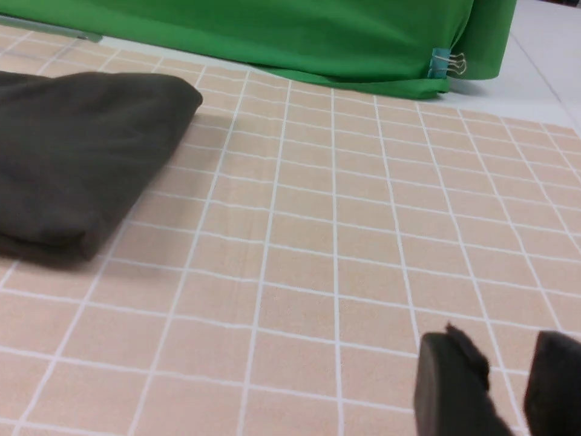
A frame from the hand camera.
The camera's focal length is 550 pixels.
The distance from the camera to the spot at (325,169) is 18.3 in.
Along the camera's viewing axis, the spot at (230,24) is 23.5 in out.
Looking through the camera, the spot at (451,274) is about 14.9 in away.
